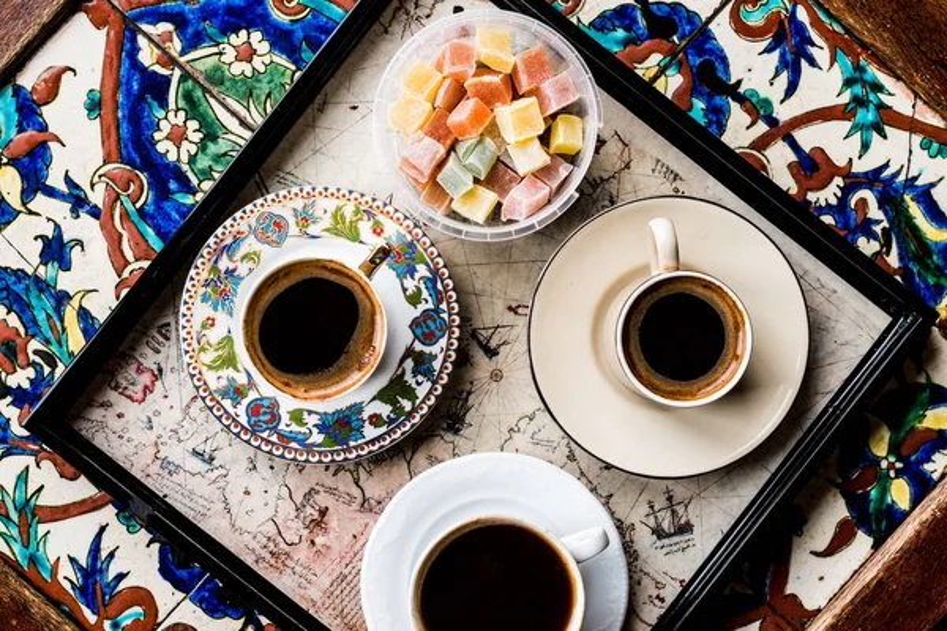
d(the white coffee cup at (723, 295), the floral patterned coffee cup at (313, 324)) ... 17.0 centimetres
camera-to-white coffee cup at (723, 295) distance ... 58.7 centimetres
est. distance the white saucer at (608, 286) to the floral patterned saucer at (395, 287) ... 9.1 centimetres
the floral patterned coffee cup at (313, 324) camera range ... 58.8 centimetres
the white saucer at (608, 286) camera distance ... 60.5 centimetres
